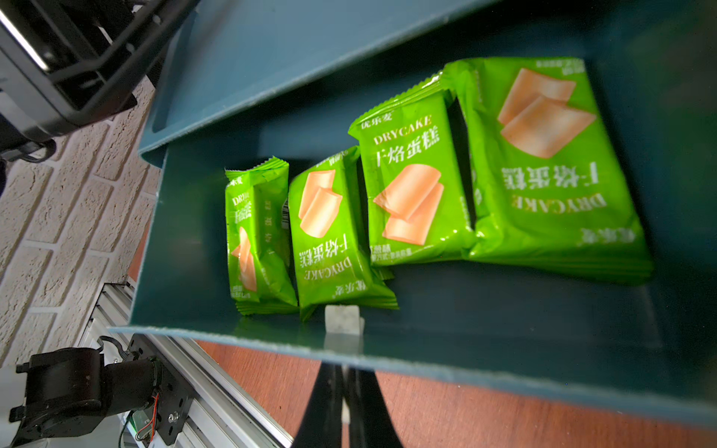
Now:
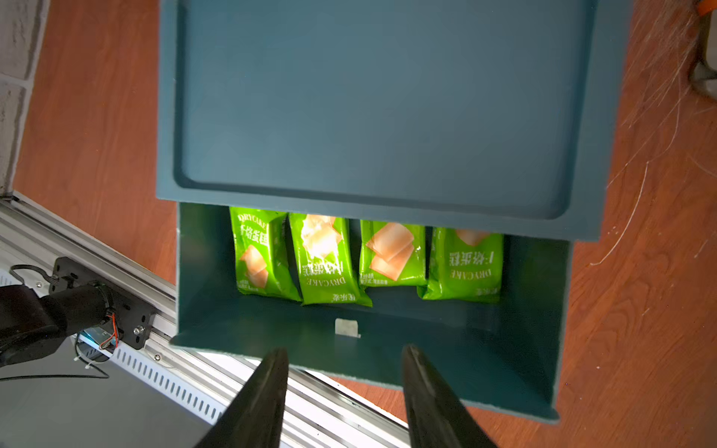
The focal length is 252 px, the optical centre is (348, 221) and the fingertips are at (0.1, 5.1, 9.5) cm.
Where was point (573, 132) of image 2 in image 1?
out of view
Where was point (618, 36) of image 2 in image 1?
out of view
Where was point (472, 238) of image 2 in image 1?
[542, 144]
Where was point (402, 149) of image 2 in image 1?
out of view
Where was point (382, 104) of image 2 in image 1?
out of view
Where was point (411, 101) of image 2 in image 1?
out of view
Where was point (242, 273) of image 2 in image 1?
[236, 276]
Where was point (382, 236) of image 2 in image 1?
[397, 188]
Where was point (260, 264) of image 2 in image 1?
[246, 247]
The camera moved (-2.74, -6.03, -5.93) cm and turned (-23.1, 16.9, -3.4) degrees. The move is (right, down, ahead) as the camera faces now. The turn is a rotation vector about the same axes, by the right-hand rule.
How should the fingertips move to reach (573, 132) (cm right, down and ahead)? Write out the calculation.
Same point in image 1: out of view, so can't triangulate
Estimated depth: about 8.9 cm
Right of the camera: about 8.0 cm
Down from the camera: about -2.9 cm
Offset = (right, down, depth) - fingertips = (8.0, -2.9, 8.9) - (0.1, 5.1, 9.5) = (7.9, -8.0, -0.6) cm
Would closing now pinch that exact spot? no
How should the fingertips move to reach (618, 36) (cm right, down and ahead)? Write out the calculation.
Same point in image 1: out of view, so can't triangulate
Estimated depth: about 8.3 cm
Right of the camera: about 9.0 cm
Down from the camera: about -5.7 cm
Offset = (right, down, depth) - fingertips = (9.0, -5.7, 8.3) - (0.1, 5.1, 9.5) = (8.9, -10.8, -1.2) cm
Would closing now pinch that exact spot? no
